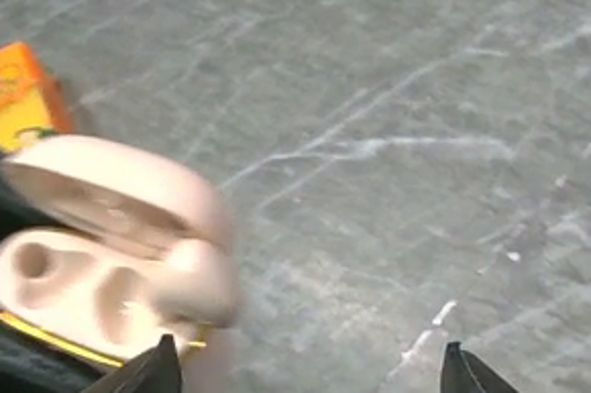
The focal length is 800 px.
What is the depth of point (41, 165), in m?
0.16
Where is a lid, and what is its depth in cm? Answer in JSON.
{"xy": [113, 190], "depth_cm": 15.2}
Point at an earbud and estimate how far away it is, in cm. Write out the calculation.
Position in the image: (190, 282)
Edge pixels: (149, 282), (235, 282)
Apparent size = 235 - 149 = 86 px
True size ≈ 1.6 cm
Distance from the camera = focal length * true size / apparent size = 800 * 1.6 / 86 = 14.9 cm
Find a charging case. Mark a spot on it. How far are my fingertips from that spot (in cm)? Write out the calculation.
Where the fingertips would meet: pixel (306, 368), depth ≈ 14.9 cm
Charging case: pixel (137, 271), depth ≈ 16.2 cm
Forward = object depth - fingertip depth = 16.2 - 14.9 = 1.3 cm
Right of the fingertips ≈ -3.5 cm
Down from the fingertips ≈ -1.8 cm
Total distance = sqrt(forward^2 + right^2 + down^2) = sqrt(1.3^2 + (-3.5)^2 + (-1.8)^2) = 4.1 cm
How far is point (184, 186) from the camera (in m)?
0.15
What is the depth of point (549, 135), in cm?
49.2
